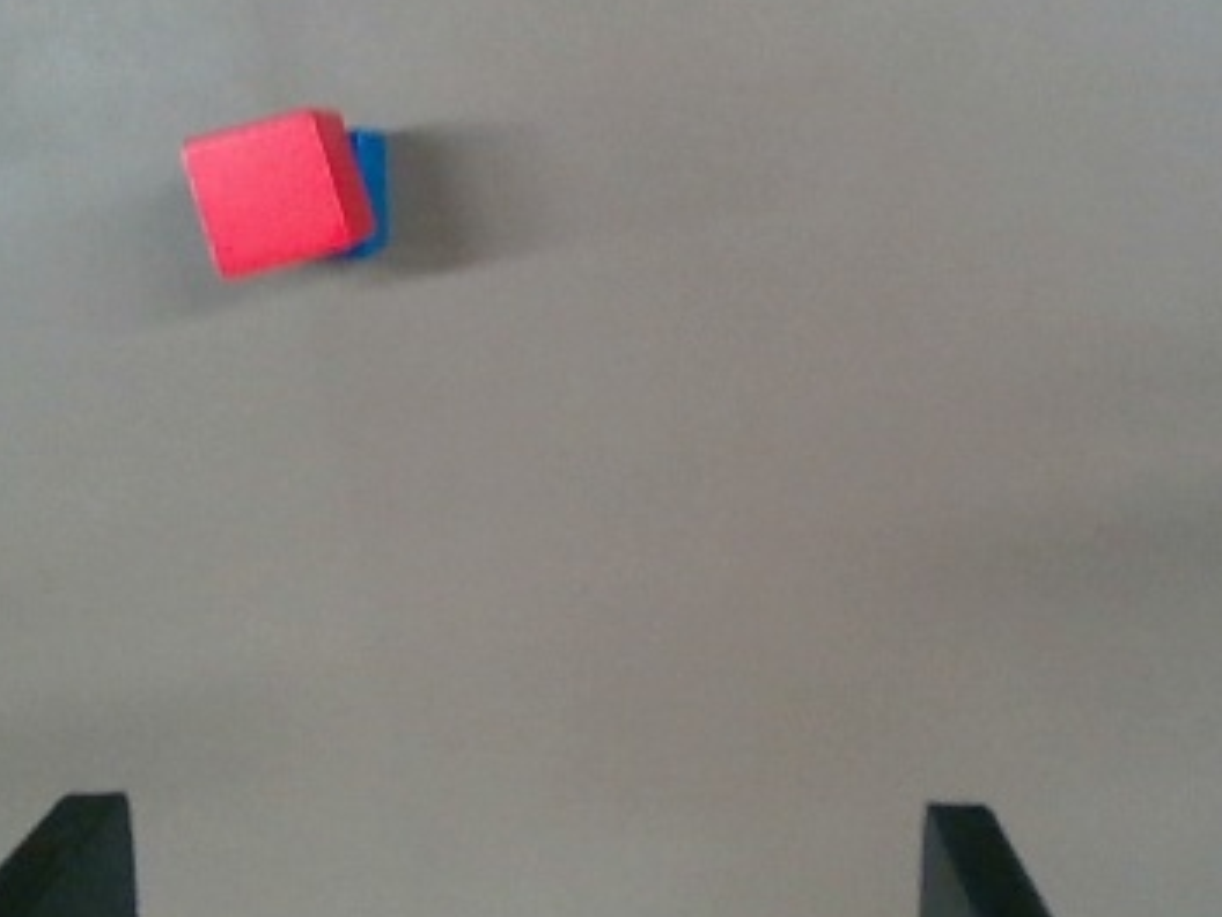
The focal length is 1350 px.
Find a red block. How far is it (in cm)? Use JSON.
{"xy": [279, 192], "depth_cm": 44.4}
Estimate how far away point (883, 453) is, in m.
0.578
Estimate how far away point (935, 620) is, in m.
0.589
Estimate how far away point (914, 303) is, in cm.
56.8
